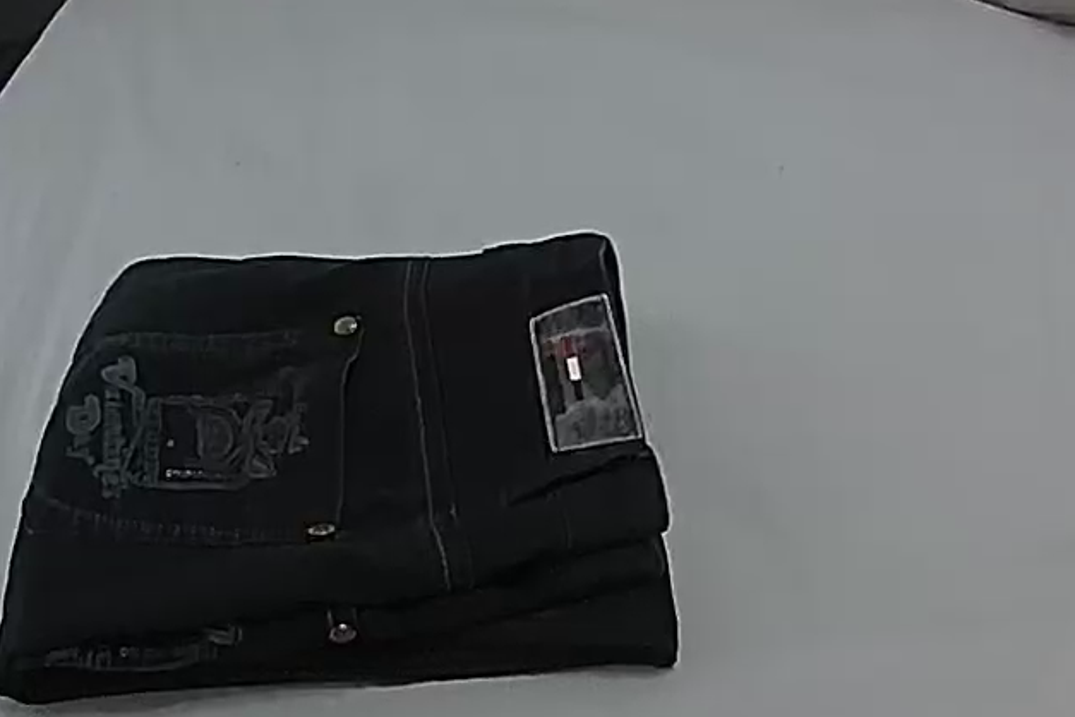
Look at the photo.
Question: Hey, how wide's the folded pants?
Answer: 22.0 centimeters.

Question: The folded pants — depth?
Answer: 37.4 centimeters.

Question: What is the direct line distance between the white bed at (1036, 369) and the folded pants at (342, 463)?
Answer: 35.6 centimeters.

